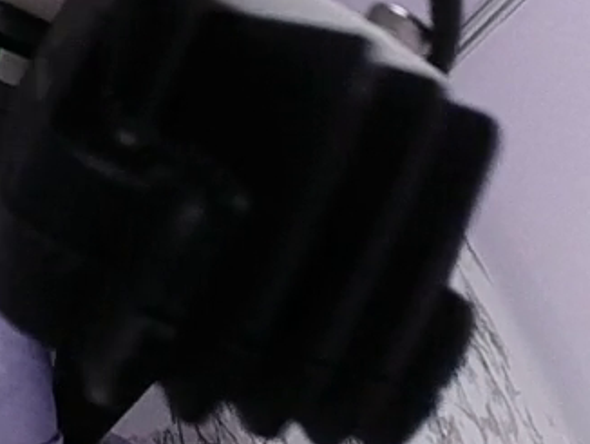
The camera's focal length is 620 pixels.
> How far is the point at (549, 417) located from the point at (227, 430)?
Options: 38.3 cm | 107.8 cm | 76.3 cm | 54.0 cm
38.3 cm
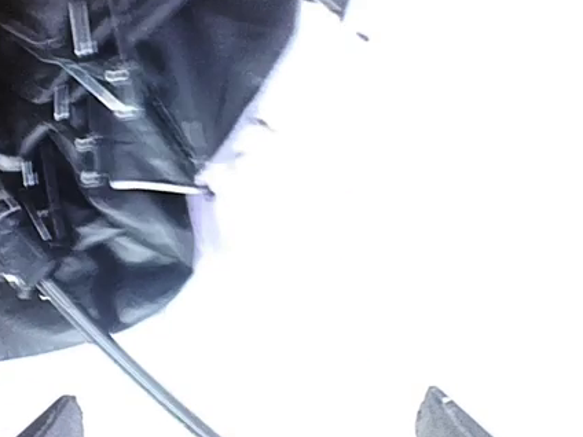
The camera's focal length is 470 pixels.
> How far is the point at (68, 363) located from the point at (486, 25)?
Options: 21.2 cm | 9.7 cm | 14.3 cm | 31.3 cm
21.2 cm
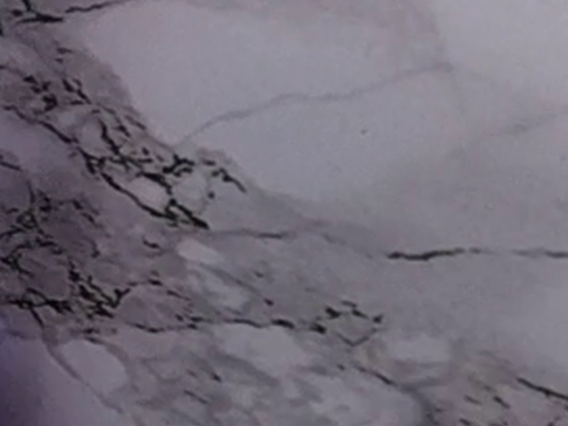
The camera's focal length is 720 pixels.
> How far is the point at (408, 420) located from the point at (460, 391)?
0.8 cm
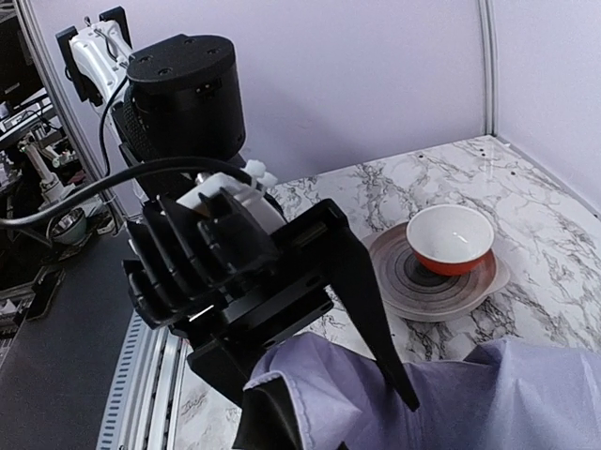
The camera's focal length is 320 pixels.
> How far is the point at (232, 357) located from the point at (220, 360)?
0.6 cm
